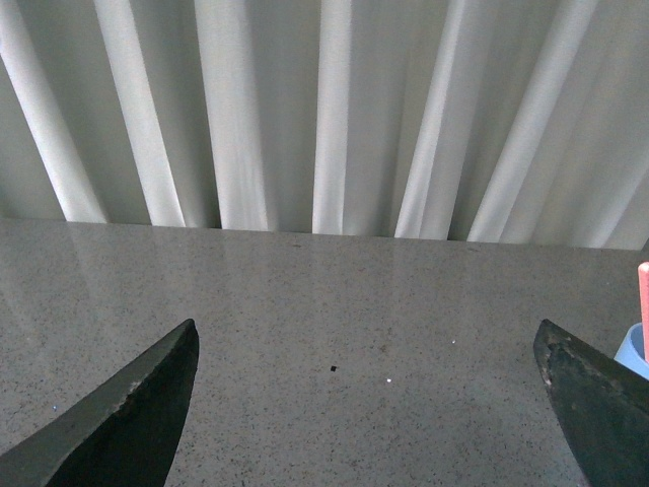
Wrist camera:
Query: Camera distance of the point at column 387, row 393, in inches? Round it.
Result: 16 in, roughly.
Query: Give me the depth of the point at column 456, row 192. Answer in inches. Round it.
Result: Roughly 25 in from the viewpoint.
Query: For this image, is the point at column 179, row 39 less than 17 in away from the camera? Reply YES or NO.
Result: NO
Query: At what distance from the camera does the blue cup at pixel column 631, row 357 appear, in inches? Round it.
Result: Looks like 12 in.
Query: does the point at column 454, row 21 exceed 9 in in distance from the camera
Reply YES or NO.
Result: YES
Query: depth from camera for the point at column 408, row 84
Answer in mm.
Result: I'd estimate 565 mm.
